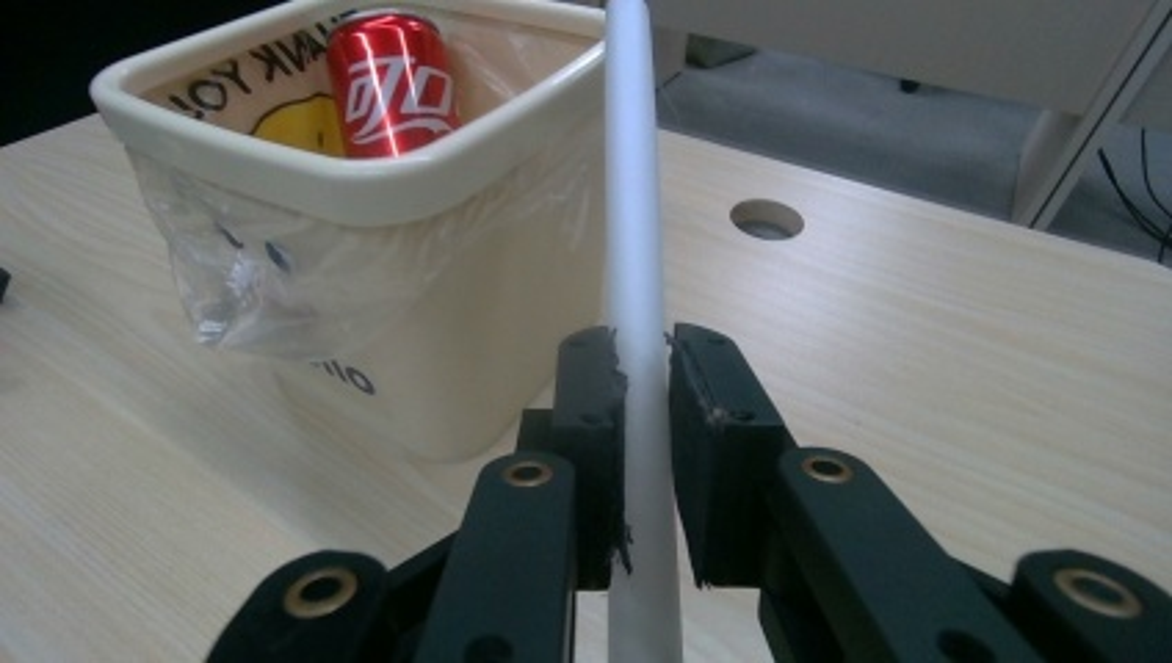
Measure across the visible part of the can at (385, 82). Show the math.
Actual size ≈ 5.2 cm
Endpoints: (336, 92), (450, 70)
Size in the image = √((450 - 336)² + (92 - 70)²) = 116 px
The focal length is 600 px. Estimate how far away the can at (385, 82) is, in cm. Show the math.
Distance from the camera = focal length · actual size / size in the image = 600 · 5.2 / 116 = 26.9 cm
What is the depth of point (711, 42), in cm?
207.6
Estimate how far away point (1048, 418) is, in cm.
29.4
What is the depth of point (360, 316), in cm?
19.4
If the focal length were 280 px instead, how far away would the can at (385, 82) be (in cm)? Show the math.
Distance from the camera = focal length · actual size / size in the image = 280 · 5.2 / 116 = 12.6 cm
